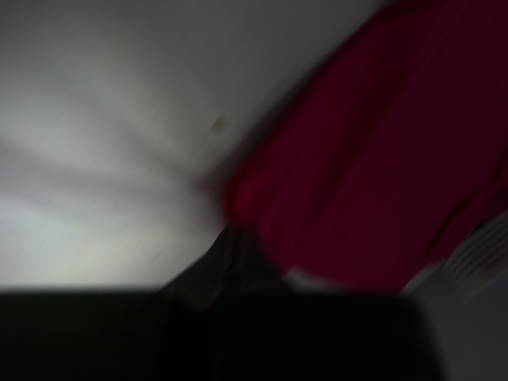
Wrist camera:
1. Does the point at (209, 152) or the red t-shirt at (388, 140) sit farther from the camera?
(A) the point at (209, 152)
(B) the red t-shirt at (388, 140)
(B)
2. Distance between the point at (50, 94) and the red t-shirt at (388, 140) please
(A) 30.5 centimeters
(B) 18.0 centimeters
(B)
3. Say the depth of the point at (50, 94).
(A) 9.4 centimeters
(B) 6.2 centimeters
(A)
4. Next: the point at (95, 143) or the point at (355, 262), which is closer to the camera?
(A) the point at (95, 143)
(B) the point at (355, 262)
(A)
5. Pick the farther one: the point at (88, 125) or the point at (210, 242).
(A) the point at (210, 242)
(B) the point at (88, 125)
(A)
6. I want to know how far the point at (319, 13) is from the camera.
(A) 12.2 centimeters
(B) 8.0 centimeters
(A)
